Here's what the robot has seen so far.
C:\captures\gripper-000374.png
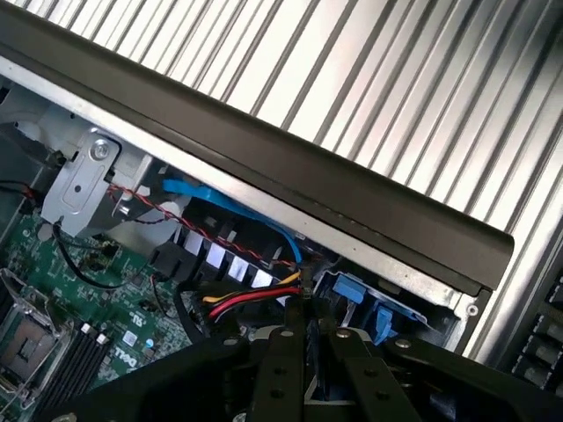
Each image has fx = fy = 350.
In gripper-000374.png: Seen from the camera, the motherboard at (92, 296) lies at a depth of 36.4 cm.
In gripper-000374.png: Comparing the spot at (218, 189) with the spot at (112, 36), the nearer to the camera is the spot at (218, 189).
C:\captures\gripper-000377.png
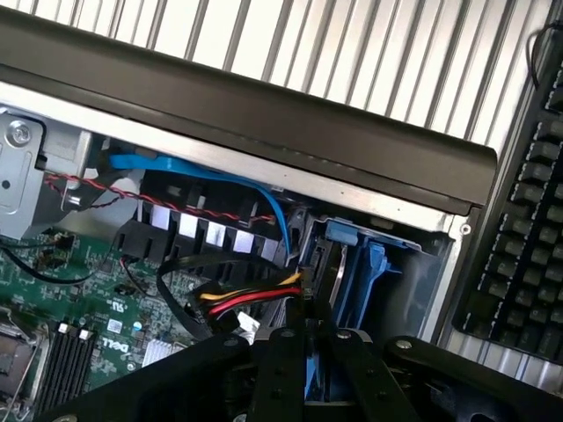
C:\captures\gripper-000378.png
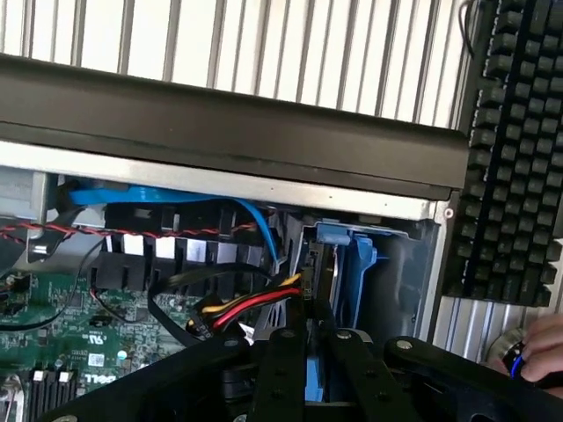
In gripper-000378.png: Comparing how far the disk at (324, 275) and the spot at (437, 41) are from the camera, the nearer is the disk at (324, 275).
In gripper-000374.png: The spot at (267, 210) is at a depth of 18.8 cm.
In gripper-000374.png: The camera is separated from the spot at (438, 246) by 17.0 cm.
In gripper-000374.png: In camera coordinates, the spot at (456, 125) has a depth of 34.8 cm.
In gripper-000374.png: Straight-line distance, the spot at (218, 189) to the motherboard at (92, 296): 25.7 cm.
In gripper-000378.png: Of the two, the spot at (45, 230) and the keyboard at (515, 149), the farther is the keyboard at (515, 149).
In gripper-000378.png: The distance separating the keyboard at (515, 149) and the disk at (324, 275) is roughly 25.1 cm.
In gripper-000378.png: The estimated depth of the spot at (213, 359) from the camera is 9.4 cm.
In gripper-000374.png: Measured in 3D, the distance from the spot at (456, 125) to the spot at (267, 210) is 26.1 cm.
